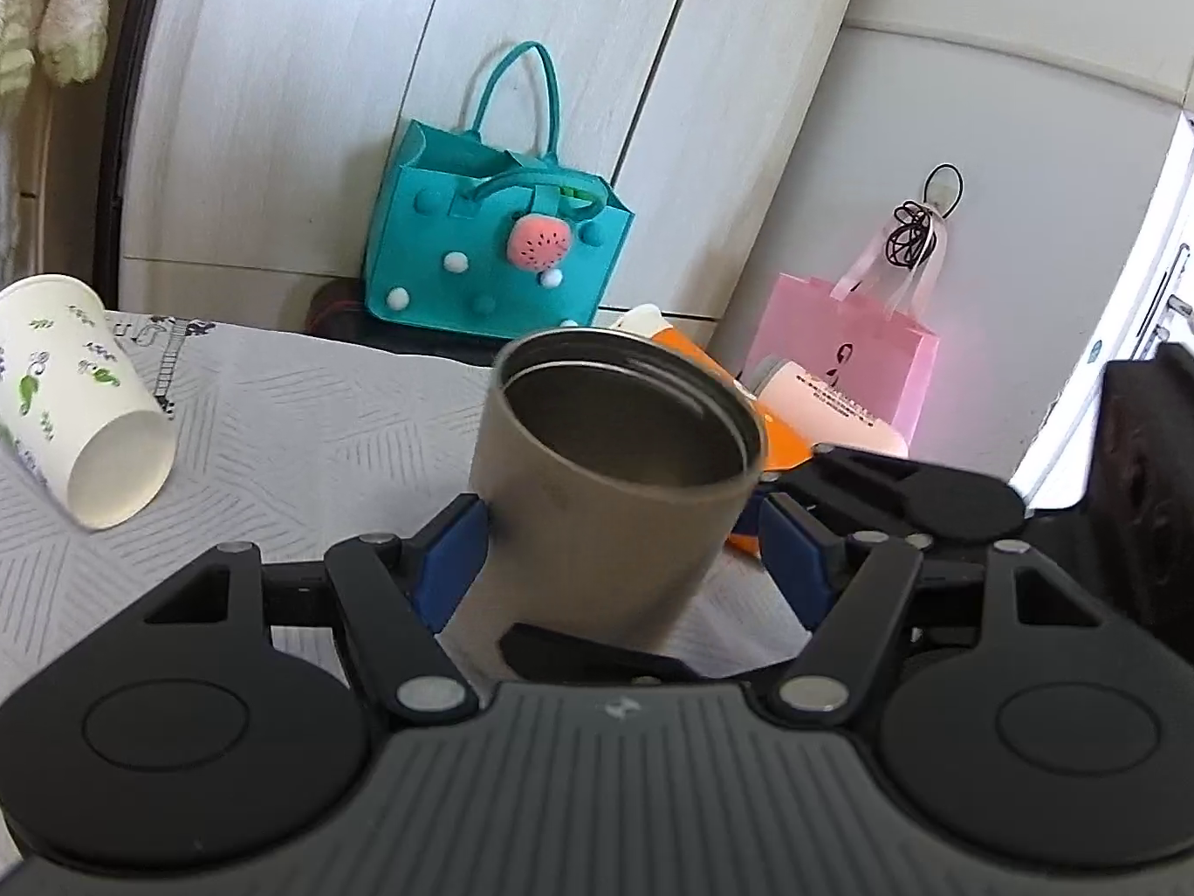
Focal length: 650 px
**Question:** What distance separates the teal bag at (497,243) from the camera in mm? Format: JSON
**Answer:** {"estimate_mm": 729}

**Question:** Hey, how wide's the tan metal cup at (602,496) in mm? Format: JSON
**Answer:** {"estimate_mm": 63}

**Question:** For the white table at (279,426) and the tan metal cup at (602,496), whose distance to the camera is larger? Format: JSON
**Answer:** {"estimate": "white table"}

